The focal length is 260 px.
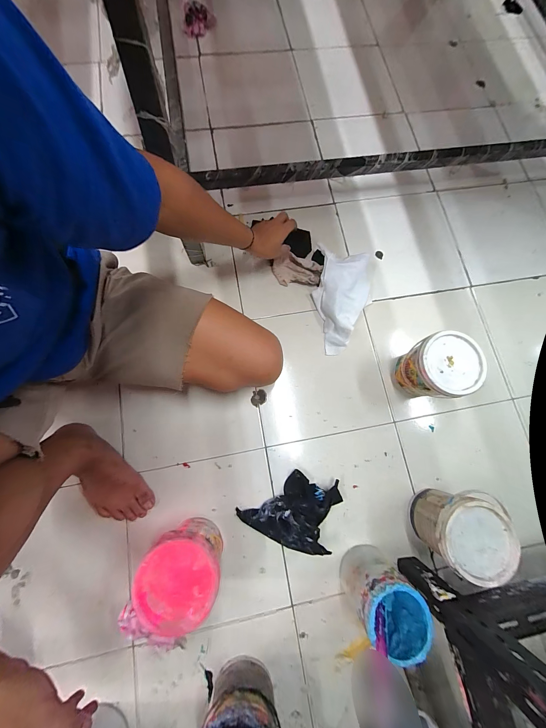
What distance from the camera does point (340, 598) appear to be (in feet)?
1.635

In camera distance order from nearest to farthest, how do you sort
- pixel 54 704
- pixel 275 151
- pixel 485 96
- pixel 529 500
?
pixel 54 704 → pixel 529 500 → pixel 275 151 → pixel 485 96

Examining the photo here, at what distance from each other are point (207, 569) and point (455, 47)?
169.3cm

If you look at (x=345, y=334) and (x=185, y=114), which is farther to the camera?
(x=185, y=114)

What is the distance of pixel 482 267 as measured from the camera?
69.5 cm

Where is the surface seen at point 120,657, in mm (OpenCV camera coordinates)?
(-280, 539, 470)

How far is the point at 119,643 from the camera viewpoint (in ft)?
1.559

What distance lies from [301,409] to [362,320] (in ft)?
0.869

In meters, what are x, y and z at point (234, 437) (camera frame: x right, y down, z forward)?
(-0.085, 0.162, 0.565)

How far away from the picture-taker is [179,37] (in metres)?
0.881

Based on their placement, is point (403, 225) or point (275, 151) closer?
point (403, 225)

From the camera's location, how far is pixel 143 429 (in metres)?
0.561

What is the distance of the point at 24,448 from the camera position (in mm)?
305

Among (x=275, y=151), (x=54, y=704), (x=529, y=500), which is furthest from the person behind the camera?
(x=275, y=151)

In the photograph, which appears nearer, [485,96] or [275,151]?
[275,151]

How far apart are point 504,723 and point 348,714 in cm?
26.8

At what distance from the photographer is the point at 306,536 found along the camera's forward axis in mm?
491

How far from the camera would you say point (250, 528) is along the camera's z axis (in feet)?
1.724

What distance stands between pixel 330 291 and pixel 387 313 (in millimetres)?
168

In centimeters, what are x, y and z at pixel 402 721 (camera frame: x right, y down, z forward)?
(20.2, 55.8, 40.0)

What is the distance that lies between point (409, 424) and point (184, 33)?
4.737ft

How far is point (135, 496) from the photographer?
0.510 metres

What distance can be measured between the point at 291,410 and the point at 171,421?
27.1 cm
